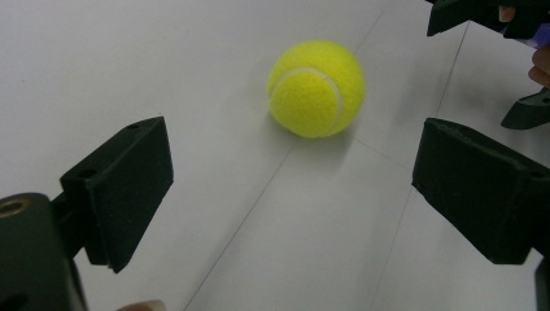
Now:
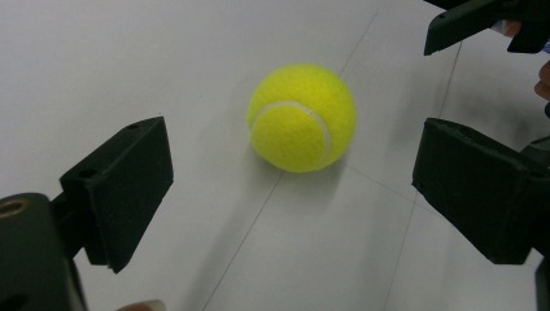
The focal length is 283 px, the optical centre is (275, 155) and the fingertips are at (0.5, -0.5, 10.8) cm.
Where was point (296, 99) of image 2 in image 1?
[313, 65]
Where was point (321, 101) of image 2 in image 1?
[334, 68]
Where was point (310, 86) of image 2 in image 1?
[326, 55]
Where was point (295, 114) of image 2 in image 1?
[312, 78]
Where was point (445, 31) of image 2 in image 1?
[446, 13]
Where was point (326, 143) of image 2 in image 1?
[338, 106]
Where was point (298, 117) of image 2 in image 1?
[315, 80]
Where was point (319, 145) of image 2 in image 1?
[332, 107]
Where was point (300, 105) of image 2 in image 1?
[316, 71]
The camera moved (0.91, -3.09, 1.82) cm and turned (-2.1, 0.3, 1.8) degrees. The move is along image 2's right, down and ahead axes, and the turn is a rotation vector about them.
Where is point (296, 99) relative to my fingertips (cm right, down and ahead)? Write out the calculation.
In image 1: (313, 65)
Lens distortion: small
Without the rotation = (313, 65) rotated by (2.1, -0.3, -1.8) degrees = (309, 52)
Disparity in y = 52 - 99 = -47 px
Pixels from centre = 52 - 155 = -103 px
Depth = (focal length * move down - pixels from centre * move ahead) / disparity = (283 * (-3.09) - (-103) * 1.82) / (-47) = (-874.47 - (-187.46)) / (-47) = -687.01 / (-47) = 14.6 cm
Right of the camera = (x - centre x) * depth / focal length = (296 - 275) * 14.6 / 283 = 1.1 cm
Down from the camera = (y - centre y) * depth / focal length = (99 - 155) * 14.6 / 283 = -2.9 cm
Offset = (right, down, depth) - fingertips = (1.1, -2.9, 14.6) - (0.5, -0.5, 10.8) = (0.6, -2.4, 3.8) cm
Is that point where the fingertips would close? no
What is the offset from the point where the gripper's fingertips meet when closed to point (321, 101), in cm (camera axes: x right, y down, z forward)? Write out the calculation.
In image 1: (334, 68)
Lens distortion: small
Without the rotation = (334, 68) rotated by (2.1, -0.3, -1.8) degrees = (330, 55)
Disparity in y = 55 - 101 = -46 px
Pixels from centre = 55 - 155 = -100 px
Depth = (focal length * move down - pixels from centre * move ahead) / disparity = (283 * (-3.09) - (-100) * 1.82) / (-46) = (-874.47 - (-182)) / (-46) = -692.47 / (-46) = 15.1 cm
Right of the camera = (x - centre x) * depth / focal length = (321 - 275) * 15.1 / 283 = 2.5 cm
Down from the camera = (y - centre y) * depth / focal length = (101 - 155) * 15.1 / 283 = -2.9 cm
Offset = (right, down, depth) - fingertips = (2.5, -2.9, 15.1) - (0.5, -0.5, 10.8) = (2.0, -2.4, 4.3) cm
Is that point where the fingertips would close? no
